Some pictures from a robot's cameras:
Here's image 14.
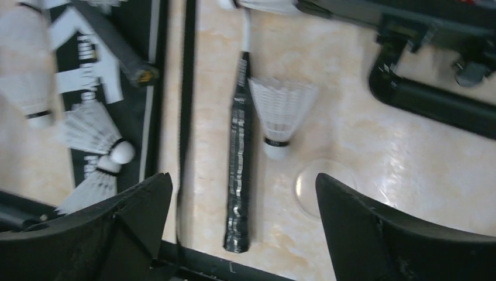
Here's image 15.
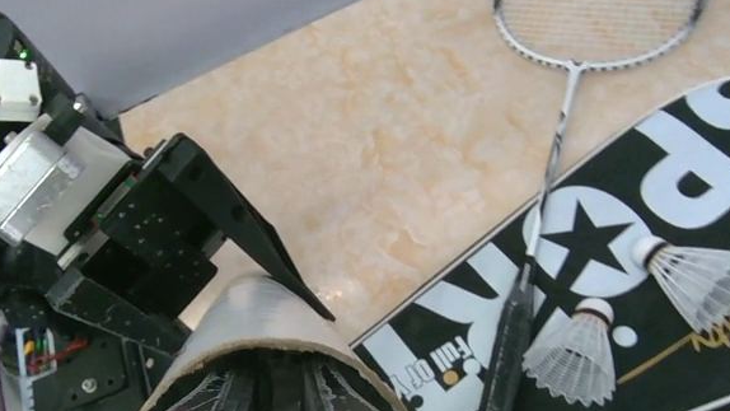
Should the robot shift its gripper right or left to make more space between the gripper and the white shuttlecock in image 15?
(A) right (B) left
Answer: B
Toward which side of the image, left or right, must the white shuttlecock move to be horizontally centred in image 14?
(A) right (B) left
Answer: A
